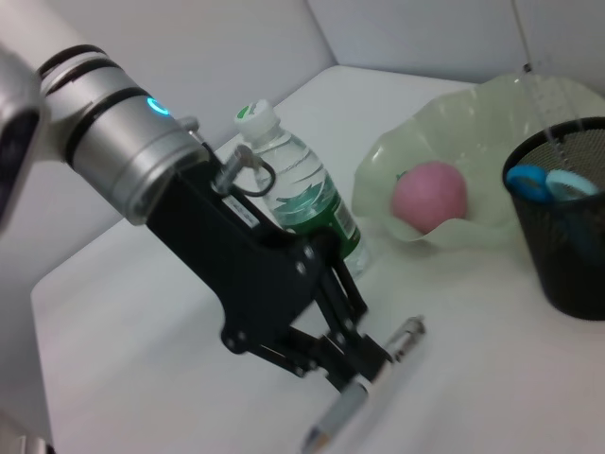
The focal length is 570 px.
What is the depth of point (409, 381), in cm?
40.6
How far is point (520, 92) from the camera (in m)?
0.53
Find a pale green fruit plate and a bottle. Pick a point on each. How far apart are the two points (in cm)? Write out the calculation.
Pale green fruit plate: pixel (471, 128), depth ~ 56.4 cm
Bottle: pixel (303, 200), depth ~ 46.8 cm
Gap across the image ~ 18.0 cm
Depth gap = 56.4 - 46.8 = 9.6 cm
Total distance = sqrt(gap across the image**2 + depth gap**2) = sqrt(18.0**2 + 9.6**2) = 20.4 cm
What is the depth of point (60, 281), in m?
0.83
